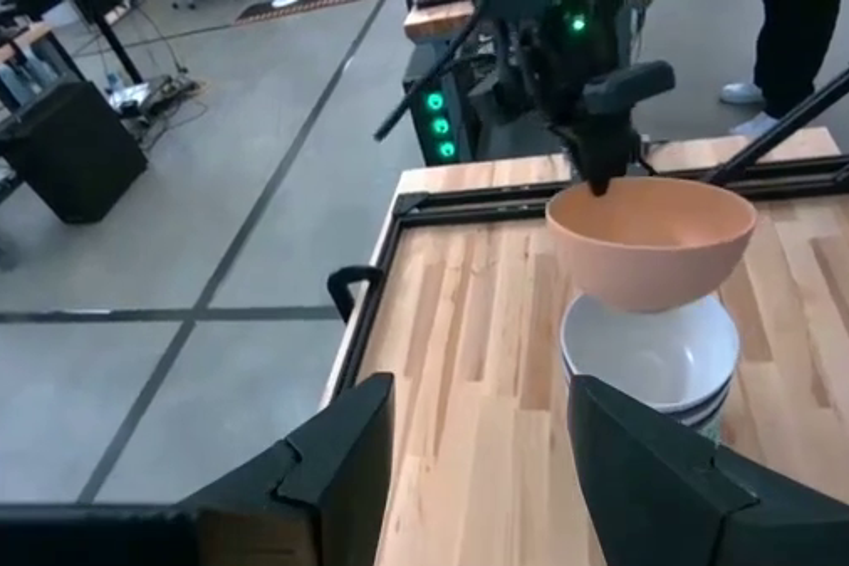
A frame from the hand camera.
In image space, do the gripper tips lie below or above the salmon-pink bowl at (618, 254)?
Below
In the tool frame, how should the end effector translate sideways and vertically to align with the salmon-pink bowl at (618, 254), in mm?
Right by 107 millimeters / down by 36 millimeters
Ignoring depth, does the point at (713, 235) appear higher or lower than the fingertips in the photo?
Higher
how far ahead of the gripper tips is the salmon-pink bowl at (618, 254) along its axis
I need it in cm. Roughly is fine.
26 centimeters
